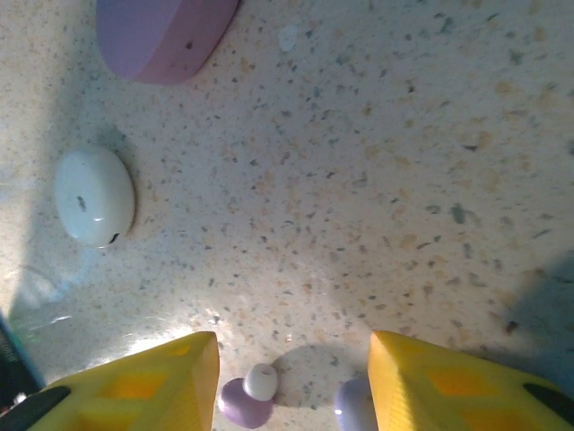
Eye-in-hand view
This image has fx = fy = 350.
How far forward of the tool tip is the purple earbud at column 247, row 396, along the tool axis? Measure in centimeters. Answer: ~1.5 cm
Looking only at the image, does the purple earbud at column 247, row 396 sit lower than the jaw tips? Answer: yes
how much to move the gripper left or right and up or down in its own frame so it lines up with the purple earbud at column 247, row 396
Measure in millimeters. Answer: left by 16 mm, down by 39 mm
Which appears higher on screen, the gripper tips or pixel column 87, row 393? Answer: the gripper tips
